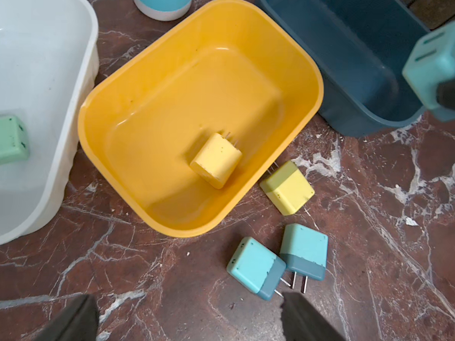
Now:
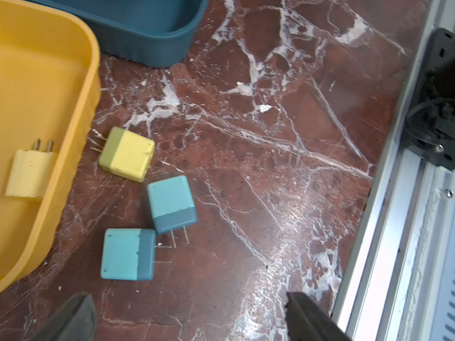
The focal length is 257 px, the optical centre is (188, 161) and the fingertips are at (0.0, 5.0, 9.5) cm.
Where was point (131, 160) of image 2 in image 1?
[293, 196]
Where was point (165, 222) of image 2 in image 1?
[297, 263]
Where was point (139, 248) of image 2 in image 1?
[269, 270]
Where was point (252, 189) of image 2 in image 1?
[369, 284]
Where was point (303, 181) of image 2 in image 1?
[417, 309]
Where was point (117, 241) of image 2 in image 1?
[255, 252]
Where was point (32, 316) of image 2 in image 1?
[161, 260]
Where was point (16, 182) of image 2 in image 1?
[205, 157]
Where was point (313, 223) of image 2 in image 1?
out of view
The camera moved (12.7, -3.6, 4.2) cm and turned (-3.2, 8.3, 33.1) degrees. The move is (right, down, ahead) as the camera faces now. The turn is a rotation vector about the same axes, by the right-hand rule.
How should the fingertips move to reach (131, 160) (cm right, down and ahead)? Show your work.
In image 1: (293, 196)
Lens distortion: small
Without the rotation = (293, 196) rotated by (3.2, -8.3, -33.1) degrees = (252, 131)
Parallax in x = 252 − 131 = 121 px
Pixels from centre = 252 − 188 = 64 px
Depth = (focal length × move right − pixels from centre × move ahead) ÷ parallax = (257 × 12.7 − 64 × 4.2) ÷ 121 = (3263.9 − 268.8) ÷ 121 = 2995.1 ÷ 121 = 24.8 cm
Right of the camera = (x − centre x) × depth ÷ focal length = (131 − 188) × 24.8 ÷ 257 = -5.5 cm
Down from the camera = (y − centre y) × depth ÷ focal length = (160 − 161) × 24.8 ÷ 257 = -0.1 cm
From the fingertips = (right, down, depth) − fingertips = (-5.5, -0.1, 24.8) − (0.0, 5.0, 9.5) = (-5.5, -5.1, 15.3) cm
Would the fingertips close on that exact spot? no
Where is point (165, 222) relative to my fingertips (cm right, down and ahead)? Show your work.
In image 1: (297, 263)
Lens distortion: small
Without the rotation = (297, 263) rotated by (3.2, -8.3, -33.1) degrees = (287, 182)
Parallax in x = 287 − 165 = 122 px
Pixels from centre = 287 − 188 = 99 px
Depth = (focal length × move right − pixels from centre × move ahead) ÷ parallax = (257 × 12.7 − 99 × 4.2) ÷ 122 = (3263.9 − 415.8) ÷ 122 = 2848.1 ÷ 122 = 23.3 cm
Right of the camera ≈ -2.1 cm
Down from the camera ≈ 5.2 cm
From the fingertips = (right, down, depth) − fingertips = (-2.1, 5.2, 23.3) − (0.0, 5.0, 9.5) = (-2.1, 0.2, 13.8) cm
Would the fingertips close on that exact spot? no
